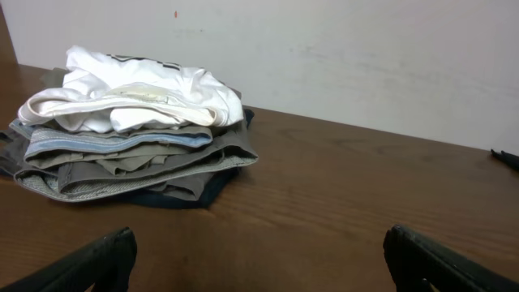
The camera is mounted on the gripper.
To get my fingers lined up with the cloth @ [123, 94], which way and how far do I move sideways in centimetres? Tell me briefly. Something like 16.1cm left.
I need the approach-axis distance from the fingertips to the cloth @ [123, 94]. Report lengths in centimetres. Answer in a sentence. That'd be 23.1cm.
